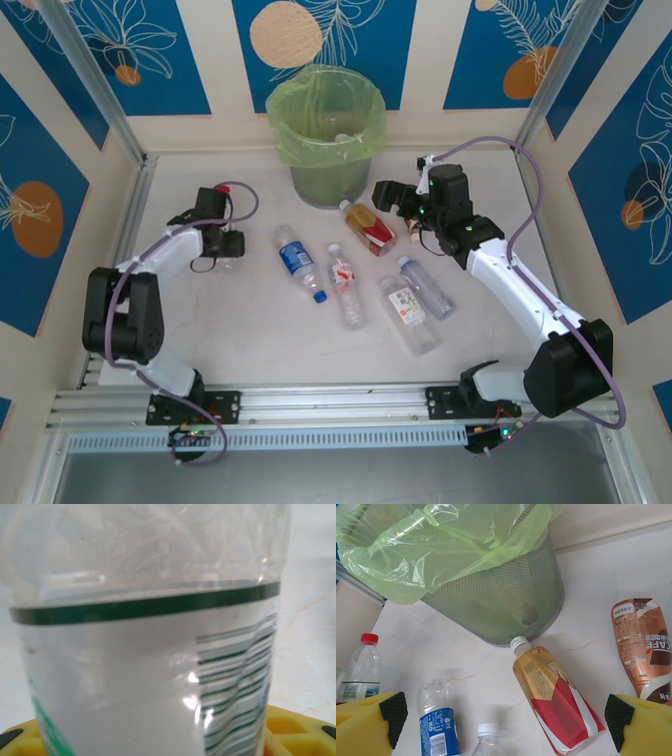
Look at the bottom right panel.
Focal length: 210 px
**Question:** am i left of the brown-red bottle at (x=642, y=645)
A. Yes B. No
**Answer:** A.

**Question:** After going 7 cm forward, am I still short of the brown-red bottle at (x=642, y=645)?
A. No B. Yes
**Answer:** B.

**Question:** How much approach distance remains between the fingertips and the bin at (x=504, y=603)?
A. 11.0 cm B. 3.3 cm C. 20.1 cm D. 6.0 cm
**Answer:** C.

